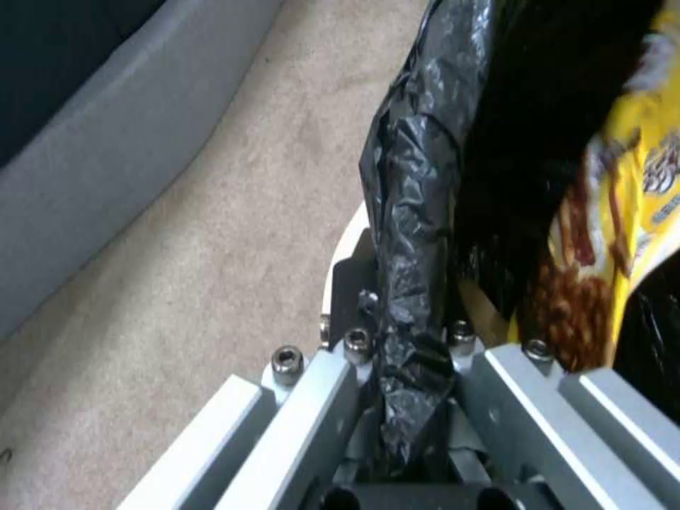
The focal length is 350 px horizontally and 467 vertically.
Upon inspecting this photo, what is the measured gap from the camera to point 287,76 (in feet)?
2.37

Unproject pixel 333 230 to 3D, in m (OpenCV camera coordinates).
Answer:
(-0.008, -0.031, 0.532)

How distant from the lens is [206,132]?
65.7cm

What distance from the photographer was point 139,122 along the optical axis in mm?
535

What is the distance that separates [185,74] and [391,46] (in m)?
0.41

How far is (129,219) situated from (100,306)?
12.4 centimetres

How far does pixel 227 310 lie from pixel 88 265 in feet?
0.89

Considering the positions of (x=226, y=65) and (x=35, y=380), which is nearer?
(x=35, y=380)

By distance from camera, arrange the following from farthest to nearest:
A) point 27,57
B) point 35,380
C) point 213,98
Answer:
point 213,98 > point 35,380 > point 27,57

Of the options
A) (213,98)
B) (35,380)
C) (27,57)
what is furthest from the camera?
(213,98)

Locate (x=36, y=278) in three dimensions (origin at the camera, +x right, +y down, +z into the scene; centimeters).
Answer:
(-45.5, 2.4, 51.3)

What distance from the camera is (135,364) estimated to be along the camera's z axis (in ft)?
1.55

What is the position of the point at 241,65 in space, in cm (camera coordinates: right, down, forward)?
(-20.2, -29.9, 71.5)

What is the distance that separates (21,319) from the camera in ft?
1.73

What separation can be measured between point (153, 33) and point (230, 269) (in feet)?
0.97

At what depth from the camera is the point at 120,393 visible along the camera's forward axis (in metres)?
0.46

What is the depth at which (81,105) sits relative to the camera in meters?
0.47

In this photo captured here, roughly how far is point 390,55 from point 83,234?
23.89 inches

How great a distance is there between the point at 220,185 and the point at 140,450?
0.33 meters

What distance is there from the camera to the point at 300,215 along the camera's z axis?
0.55m

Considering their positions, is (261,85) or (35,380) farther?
(261,85)

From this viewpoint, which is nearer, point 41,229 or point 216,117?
point 41,229

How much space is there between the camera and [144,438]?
1.402 ft
